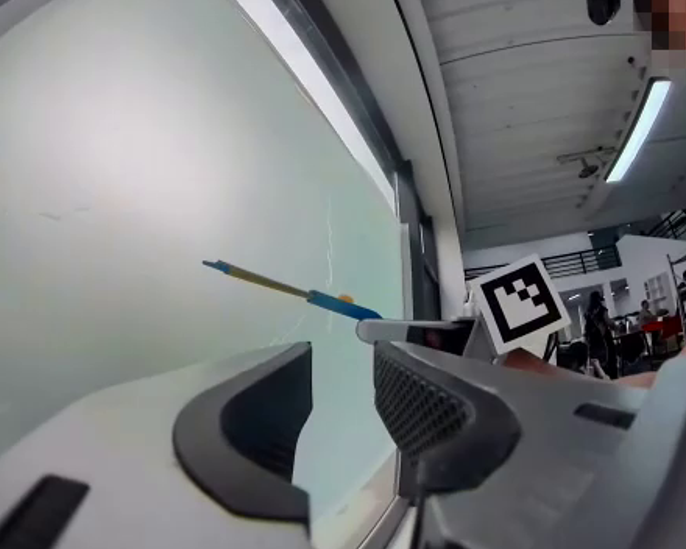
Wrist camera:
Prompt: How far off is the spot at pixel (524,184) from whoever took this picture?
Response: 2.145 m

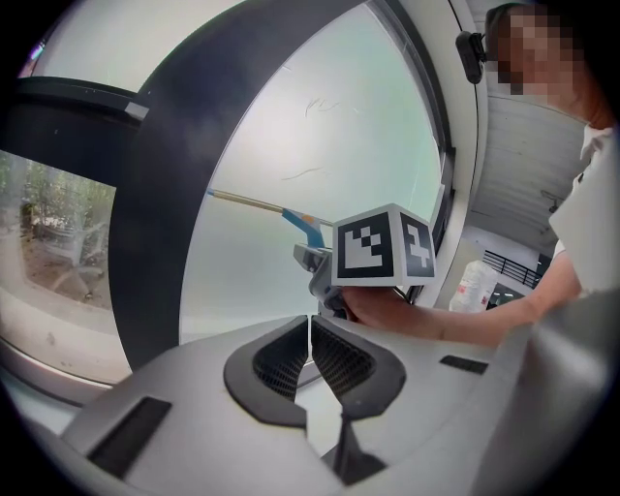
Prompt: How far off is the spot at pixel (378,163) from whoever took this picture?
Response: 0.417 m

